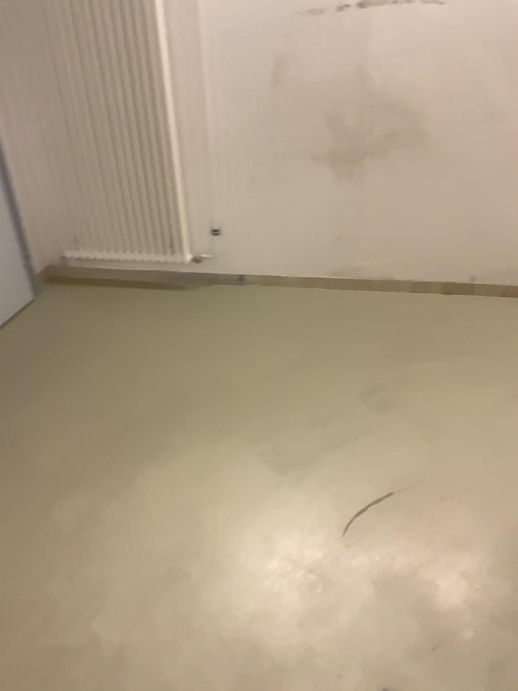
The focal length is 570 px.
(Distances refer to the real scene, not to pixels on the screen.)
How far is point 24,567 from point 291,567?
80 centimetres

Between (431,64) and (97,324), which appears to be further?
(97,324)

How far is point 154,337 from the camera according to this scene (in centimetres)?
279

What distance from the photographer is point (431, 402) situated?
2301 millimetres

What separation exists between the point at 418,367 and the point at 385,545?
974 millimetres

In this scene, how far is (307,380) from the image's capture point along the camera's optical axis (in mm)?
2463

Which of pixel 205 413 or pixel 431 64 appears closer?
pixel 205 413

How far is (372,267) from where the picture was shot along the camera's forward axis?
3.05 m

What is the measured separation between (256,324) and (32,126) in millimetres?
1484

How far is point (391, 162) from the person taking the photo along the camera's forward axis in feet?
8.98

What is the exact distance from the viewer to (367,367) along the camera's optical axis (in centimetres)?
253

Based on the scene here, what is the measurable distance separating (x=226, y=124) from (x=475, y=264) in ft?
4.73

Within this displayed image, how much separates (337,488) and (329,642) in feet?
1.75

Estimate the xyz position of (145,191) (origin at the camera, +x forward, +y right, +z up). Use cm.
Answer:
(295, -58, 75)

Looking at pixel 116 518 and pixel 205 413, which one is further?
pixel 205 413

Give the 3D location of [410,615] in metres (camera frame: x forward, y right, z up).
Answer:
(1.54, 0.41, -0.75)

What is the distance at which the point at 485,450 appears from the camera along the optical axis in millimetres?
2049

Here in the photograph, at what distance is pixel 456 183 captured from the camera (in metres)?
2.74

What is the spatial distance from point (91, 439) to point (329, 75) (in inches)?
74.1

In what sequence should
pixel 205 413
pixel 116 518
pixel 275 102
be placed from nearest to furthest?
pixel 116 518
pixel 205 413
pixel 275 102

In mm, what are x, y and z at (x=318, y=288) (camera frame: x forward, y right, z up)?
(3154, 333, 271)

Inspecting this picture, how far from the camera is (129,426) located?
224 cm

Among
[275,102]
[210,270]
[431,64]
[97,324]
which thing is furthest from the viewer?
[210,270]
